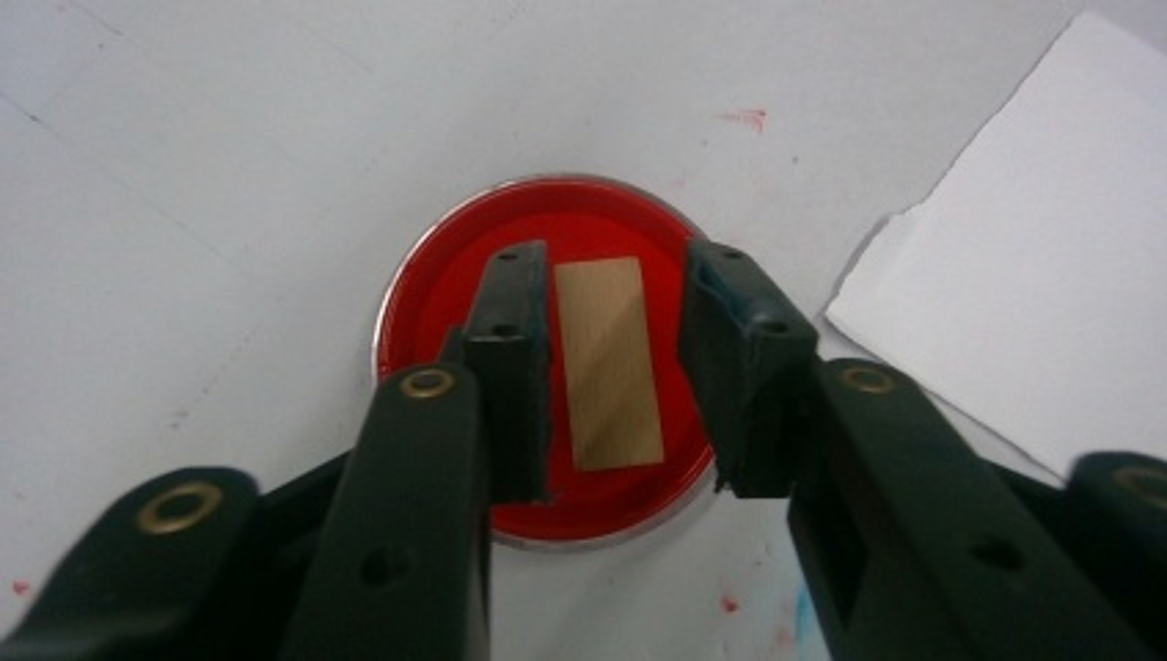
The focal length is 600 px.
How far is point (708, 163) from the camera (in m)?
0.146
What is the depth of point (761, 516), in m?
0.132
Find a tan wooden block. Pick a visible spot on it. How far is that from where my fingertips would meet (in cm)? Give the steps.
Where the fingertips would meet: at (610, 305), depth ≈ 10.8 cm
Tan wooden block: at (609, 362), depth ≈ 9.2 cm
Forward = object depth - fingertip depth = 9.2 - 10.8 = -1.6 cm
Right of the fingertips ≈ -0.1 cm
Down from the fingertips ≈ 0.9 cm
Total distance = √(forward² + right² + down²) = √((-1.6)² + (-0.1)² + 0.9²) = 1.8 cm
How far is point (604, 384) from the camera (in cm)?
9.2
